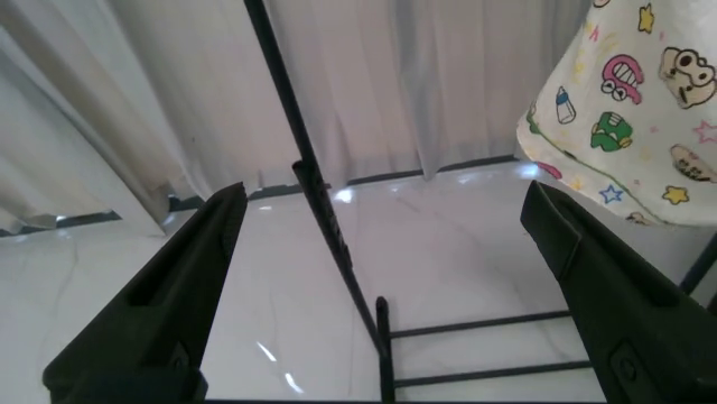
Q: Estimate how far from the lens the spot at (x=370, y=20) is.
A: about 1183 millimetres
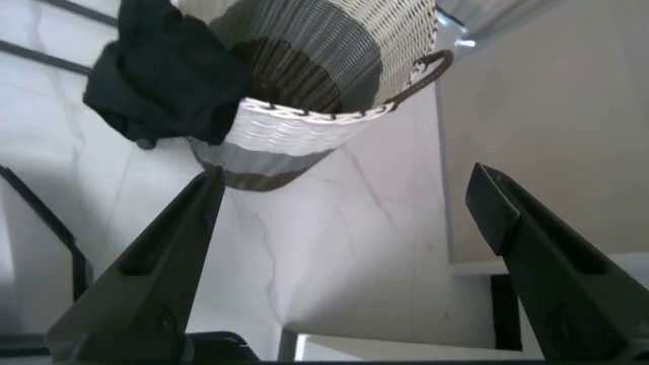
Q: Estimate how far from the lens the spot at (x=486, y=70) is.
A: about 1130 millimetres
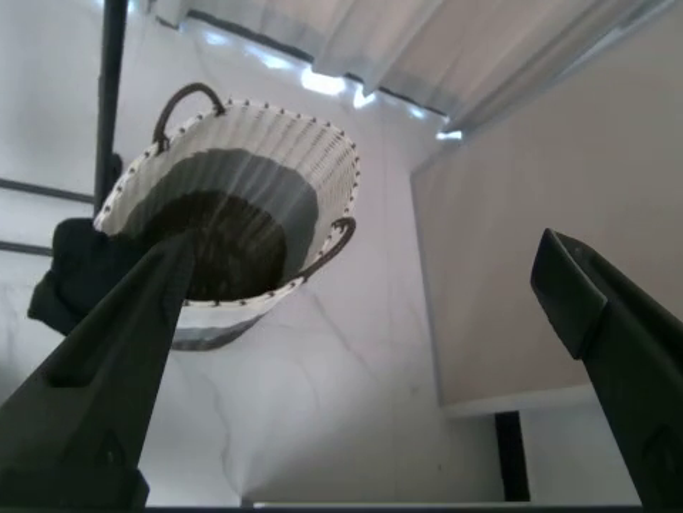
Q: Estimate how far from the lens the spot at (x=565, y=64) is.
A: about 1528 millimetres
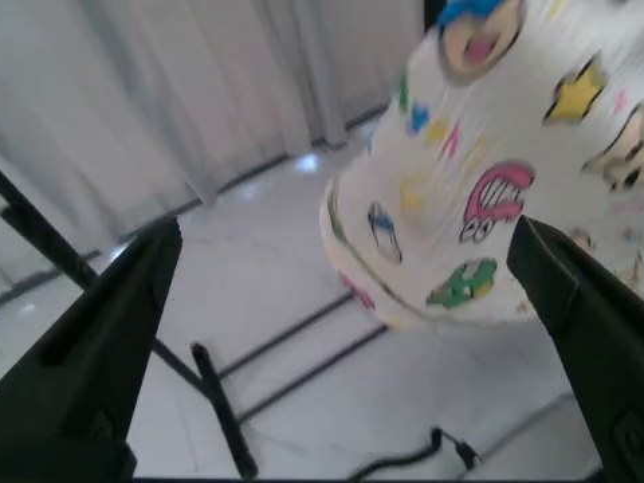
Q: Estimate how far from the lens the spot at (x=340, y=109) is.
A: about 1688 millimetres
